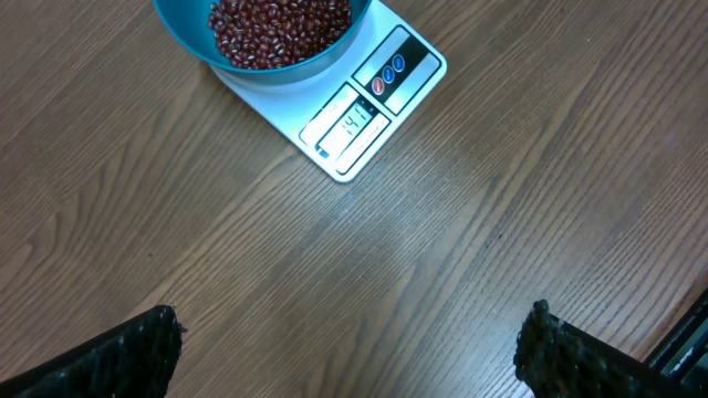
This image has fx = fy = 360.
**Question:** Does reaching the white scale @ <337, 121> mean moving the hand left or right? Tell me briefly.
**Answer:** For alignment with the white scale @ <337, 121>, the direction of travel is left.

